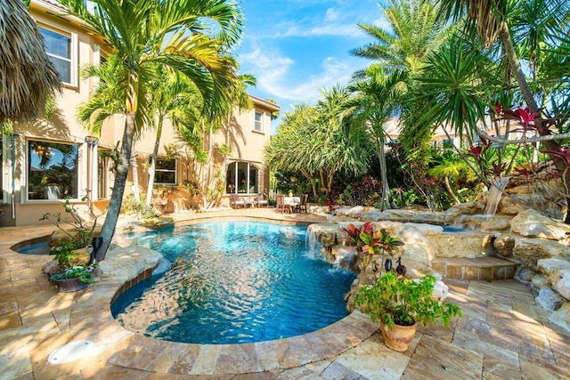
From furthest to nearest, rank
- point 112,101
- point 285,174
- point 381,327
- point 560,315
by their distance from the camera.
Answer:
point 285,174 > point 112,101 > point 560,315 > point 381,327

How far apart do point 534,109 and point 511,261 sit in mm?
2587

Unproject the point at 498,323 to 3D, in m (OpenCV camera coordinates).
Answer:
(2.40, 1.50, 2.96)

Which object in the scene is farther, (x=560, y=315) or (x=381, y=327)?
(x=560, y=315)

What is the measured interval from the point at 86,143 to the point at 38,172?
1.67m

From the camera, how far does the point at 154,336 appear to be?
3164mm

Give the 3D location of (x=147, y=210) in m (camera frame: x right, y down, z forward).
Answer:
(-5.37, 0.80, 10.28)

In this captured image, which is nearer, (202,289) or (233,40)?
(202,289)

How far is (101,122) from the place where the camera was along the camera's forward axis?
9211 millimetres

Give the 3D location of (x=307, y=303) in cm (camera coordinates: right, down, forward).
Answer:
(36, 182, 423)

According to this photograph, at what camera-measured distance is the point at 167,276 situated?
16.9ft

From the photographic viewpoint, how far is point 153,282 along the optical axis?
4.84m

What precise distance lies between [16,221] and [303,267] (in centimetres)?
924

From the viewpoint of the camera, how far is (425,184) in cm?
1109

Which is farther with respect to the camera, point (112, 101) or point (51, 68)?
point (112, 101)

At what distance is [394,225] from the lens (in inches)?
219

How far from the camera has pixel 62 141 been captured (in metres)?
9.07

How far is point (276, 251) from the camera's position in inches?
283

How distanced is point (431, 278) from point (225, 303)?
2.96m

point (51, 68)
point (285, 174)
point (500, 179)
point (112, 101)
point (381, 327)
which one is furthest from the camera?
point (285, 174)

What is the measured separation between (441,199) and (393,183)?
2462 mm

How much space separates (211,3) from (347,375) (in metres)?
5.67

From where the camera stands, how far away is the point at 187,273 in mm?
5312
